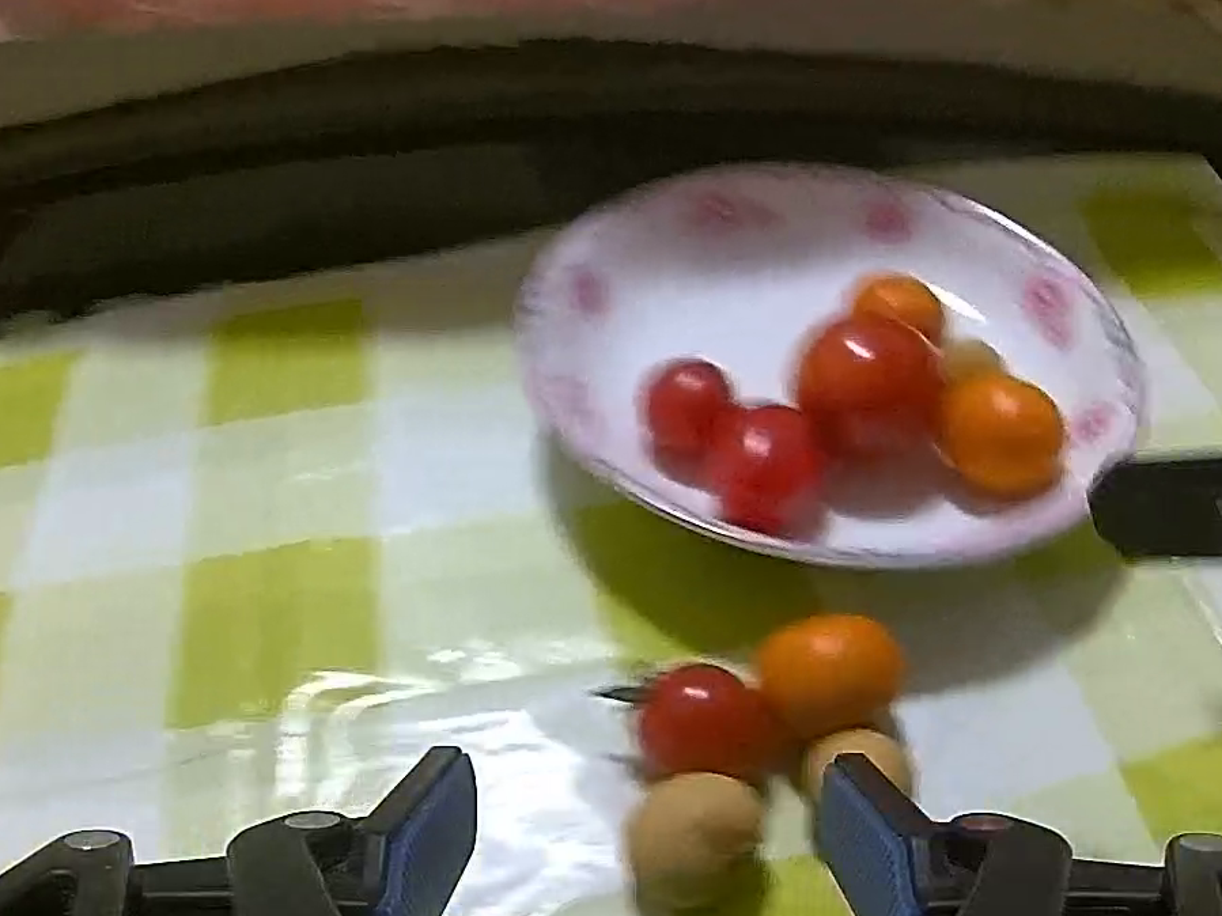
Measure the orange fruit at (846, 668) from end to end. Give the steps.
Physical span ≈ 3.2 cm
Opposite edges: (760, 694), (900, 653)
Apparent span = sqrt((900 - 760)^2 + (694 - 653)^2) = 146 px
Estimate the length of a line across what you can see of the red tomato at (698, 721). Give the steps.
Physical span ≈ 3.1 cm
Opposite edges: (636, 718), (782, 725)
Apparent span = sqrt((782 - 636)^2 + (725 - 718)^2) = 146 px
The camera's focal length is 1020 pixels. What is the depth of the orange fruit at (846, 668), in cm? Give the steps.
Depth = focal length * physical span / apparent span = 1020 * 3.2 / 146 = 22.4 cm
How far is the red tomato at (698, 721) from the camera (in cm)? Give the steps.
Depth = focal length * physical span / apparent span = 1020 * 3.1 / 146 = 21.7 cm
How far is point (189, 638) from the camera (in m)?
0.237
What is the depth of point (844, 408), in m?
0.252
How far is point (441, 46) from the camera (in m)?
0.313
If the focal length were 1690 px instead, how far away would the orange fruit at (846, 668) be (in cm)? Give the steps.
Depth = focal length * physical span / apparent span = 1690 * 3.2 / 146 = 37.0 cm
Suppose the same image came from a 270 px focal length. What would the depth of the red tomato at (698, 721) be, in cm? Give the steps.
Depth = focal length * physical span / apparent span = 270 * 3.1 / 146 = 5.7 cm
